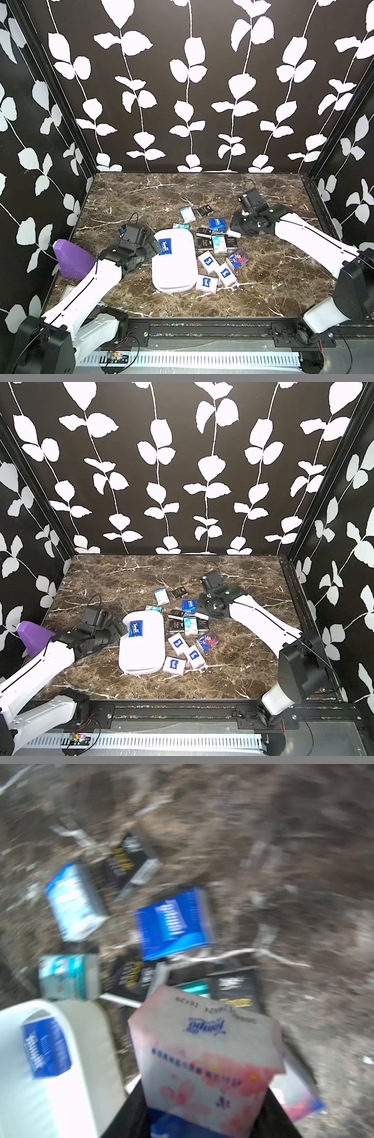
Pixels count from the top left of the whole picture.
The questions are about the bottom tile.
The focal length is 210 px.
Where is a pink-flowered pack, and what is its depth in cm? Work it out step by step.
Position in the image: (206, 1055)
Edge pixels: (137, 1061), (283, 1061)
Span in pixels = 283 - 137 = 146 px
Actual span ~ 4.5 cm
Depth = focal length * actual span / span in pixels = 210 * 4.5 / 146 = 6.5 cm
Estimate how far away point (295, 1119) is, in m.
0.182
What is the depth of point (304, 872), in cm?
19.2
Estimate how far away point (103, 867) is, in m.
0.244
